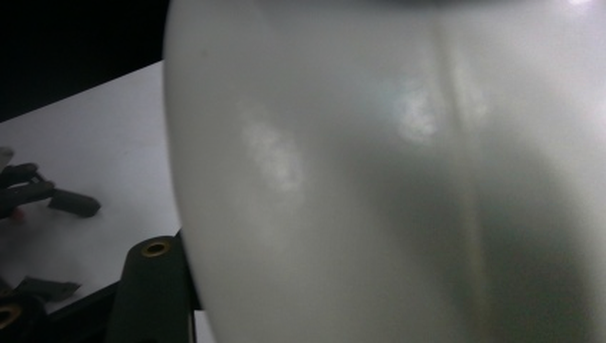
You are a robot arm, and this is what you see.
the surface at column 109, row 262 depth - 29.3 centimeters
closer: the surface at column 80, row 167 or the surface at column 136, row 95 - The surface at column 80, row 167
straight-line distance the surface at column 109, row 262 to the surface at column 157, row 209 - 6.6 centimeters
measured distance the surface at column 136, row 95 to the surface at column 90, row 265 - 25.5 centimeters
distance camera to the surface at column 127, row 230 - 31.4 centimeters
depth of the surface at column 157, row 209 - 33.1 centimeters
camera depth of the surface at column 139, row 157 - 37.4 centimeters
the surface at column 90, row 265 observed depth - 29.1 centimeters
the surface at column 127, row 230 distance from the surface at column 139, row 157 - 9.9 centimeters
